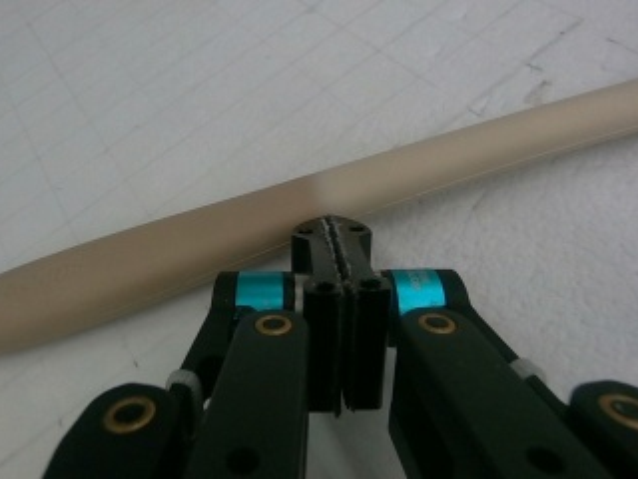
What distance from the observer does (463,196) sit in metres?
0.12

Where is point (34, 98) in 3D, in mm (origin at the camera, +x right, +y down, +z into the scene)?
(-122, -61, 176)

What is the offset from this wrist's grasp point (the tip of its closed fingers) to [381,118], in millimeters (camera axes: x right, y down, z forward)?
(20, -44, 23)

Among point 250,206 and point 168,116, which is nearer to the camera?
point 250,206

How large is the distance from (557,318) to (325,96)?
9.3cm

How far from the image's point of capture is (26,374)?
116mm

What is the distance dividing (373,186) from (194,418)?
61 millimetres

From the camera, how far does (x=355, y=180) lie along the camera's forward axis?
99mm

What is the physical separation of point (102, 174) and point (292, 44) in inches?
3.29

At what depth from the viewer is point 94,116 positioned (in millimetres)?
163

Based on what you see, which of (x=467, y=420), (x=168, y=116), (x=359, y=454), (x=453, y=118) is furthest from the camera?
(x=168, y=116)

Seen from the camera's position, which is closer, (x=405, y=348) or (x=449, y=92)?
(x=405, y=348)

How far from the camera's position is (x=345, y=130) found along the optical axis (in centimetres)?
13.6

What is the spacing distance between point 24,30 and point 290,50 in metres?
0.15

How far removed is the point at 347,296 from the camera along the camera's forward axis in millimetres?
76

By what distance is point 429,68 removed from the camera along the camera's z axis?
14.2cm

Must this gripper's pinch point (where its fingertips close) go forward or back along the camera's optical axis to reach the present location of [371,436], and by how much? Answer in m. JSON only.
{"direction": "back", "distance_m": 0.017}

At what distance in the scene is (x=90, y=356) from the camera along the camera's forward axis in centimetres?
11.5

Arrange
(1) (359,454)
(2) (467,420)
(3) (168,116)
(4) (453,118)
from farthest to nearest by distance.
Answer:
(3) (168,116) > (4) (453,118) > (1) (359,454) > (2) (467,420)

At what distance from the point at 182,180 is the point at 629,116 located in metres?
0.12

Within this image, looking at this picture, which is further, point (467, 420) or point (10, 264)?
point (10, 264)

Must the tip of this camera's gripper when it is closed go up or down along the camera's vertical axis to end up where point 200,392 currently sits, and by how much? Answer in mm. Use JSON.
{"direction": "down", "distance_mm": 18}

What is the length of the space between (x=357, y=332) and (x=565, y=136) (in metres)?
0.08

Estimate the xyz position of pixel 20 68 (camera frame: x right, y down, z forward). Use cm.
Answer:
(-13.8, -7.9, 18.9)

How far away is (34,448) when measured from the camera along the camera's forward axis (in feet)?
0.35

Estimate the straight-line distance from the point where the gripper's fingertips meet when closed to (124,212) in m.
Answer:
0.07

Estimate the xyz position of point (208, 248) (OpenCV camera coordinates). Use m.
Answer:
(-0.026, 0.002, 0.099)
